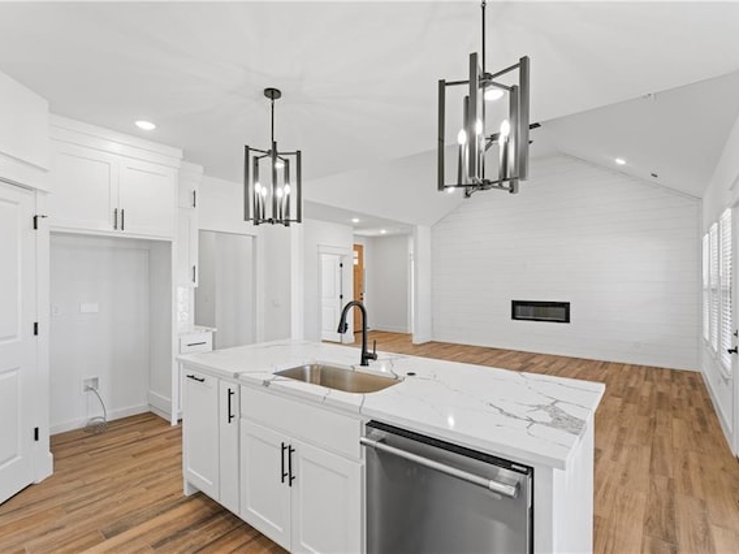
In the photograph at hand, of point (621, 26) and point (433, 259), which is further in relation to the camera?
point (433, 259)

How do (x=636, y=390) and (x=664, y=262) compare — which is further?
(x=664, y=262)

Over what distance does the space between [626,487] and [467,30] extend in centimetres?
309

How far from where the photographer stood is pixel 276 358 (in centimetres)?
258

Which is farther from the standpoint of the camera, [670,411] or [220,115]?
[670,411]

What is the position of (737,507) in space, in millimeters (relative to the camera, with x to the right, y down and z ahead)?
(2274, 1431, 2577)

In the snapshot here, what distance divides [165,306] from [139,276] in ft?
1.68

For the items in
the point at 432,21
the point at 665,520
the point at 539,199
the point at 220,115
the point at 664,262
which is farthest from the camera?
the point at 539,199

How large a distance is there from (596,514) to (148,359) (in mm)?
4138

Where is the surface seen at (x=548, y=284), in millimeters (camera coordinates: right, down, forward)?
(3322, 132, 7638)

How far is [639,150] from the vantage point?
4.91m

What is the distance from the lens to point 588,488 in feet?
6.04

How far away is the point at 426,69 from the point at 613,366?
241 inches

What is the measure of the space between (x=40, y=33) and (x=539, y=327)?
25.6 feet

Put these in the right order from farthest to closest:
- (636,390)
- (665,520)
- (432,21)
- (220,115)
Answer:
(636,390) > (220,115) > (665,520) > (432,21)

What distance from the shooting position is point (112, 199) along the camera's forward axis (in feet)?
11.2

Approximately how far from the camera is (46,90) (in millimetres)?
2653

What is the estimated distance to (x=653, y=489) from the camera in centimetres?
281

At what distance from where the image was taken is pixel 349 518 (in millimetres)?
1682

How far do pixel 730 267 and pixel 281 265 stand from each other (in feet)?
16.0

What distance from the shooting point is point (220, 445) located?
2309 millimetres

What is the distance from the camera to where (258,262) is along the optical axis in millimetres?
5814

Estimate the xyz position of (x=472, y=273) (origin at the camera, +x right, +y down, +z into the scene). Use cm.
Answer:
(216, -7, 855)
